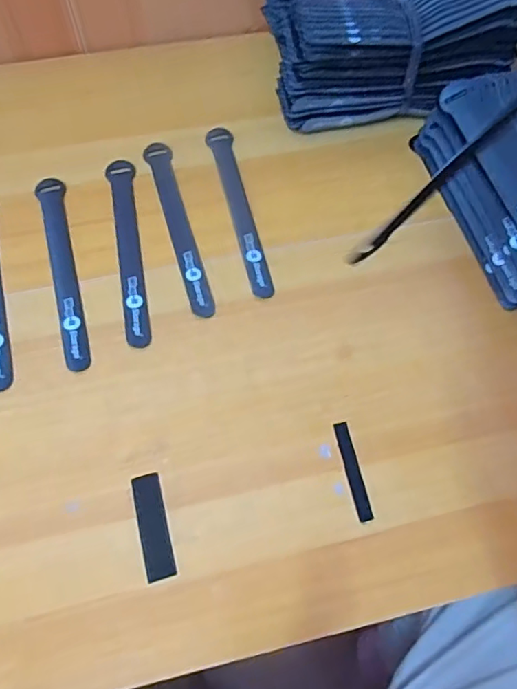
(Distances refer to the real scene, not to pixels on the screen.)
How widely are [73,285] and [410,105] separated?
354 mm

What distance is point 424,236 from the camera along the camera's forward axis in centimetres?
48.0

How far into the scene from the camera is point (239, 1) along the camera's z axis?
0.599 meters

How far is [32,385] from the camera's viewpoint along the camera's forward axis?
41.5 centimetres

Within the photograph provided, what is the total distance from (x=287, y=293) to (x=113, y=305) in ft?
0.469

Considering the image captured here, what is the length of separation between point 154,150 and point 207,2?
0.663 ft

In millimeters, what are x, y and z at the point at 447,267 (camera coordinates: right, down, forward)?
(164, -67, 472)

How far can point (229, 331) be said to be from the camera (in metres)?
0.442

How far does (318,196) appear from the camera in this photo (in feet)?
1.788

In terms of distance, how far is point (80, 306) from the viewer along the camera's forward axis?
44.7cm

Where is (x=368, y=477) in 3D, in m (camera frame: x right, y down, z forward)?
(0.079, 0.095, 0.388)

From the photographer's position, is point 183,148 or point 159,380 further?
point 183,148

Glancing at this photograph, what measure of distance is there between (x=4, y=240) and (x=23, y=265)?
34mm

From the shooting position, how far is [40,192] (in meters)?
0.501

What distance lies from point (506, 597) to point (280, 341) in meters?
0.260

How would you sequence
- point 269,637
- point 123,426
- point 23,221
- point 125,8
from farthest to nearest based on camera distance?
1. point 125,8
2. point 23,221
3. point 123,426
4. point 269,637

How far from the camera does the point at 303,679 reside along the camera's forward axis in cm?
73.7

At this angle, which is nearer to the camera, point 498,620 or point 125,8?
point 498,620

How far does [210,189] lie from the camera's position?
1.656 ft

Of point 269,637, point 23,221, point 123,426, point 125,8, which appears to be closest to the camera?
point 269,637

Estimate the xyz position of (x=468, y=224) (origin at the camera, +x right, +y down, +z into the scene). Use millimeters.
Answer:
(184, -105, 477)

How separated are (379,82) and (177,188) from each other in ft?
0.684

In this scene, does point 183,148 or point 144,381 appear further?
point 183,148
